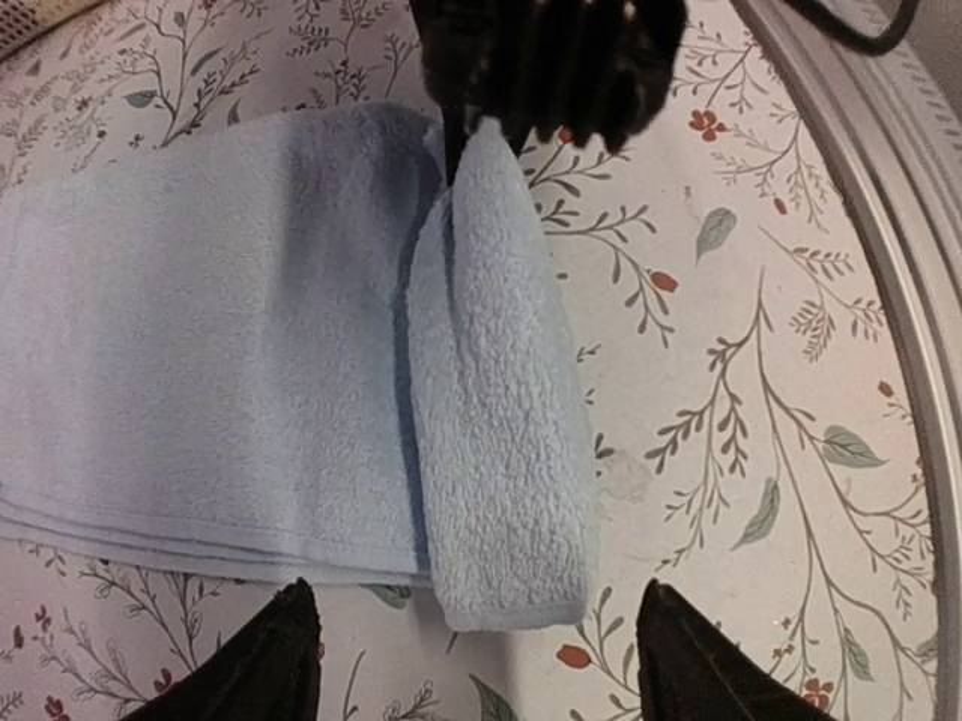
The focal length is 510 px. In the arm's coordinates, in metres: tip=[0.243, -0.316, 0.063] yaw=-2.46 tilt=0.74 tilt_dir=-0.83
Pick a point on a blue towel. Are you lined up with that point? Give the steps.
Blue towel: pixel (289, 359)
Spot straight below the gripper: (486, 587)
Gap right in the picture ~ -0.072 m
Gap up in the picture ~ 0.072 m
Picture right, in the arm's axes = (cos(yaw), sin(yaw)) = (cos(-2.46), sin(-2.46)) = (-0.777, -0.630)
Picture up, in the arm's axes = (-sin(yaw), cos(yaw)) = (0.630, -0.777)
Move = gap right * picture right + gap up * picture up = -0.072 * (-0.777, -0.630) + 0.072 * (0.630, -0.777) = (0.101, -0.011) m
New position = tip + move = (0.243, -0.316) + (0.101, -0.011) = (0.344, -0.327) m
Length of the move = sqrt(0.101**2 + (-0.011)**2) = 0.102 m
Lined up (within 0.02 m)? 0.102 >= 0.02, so no
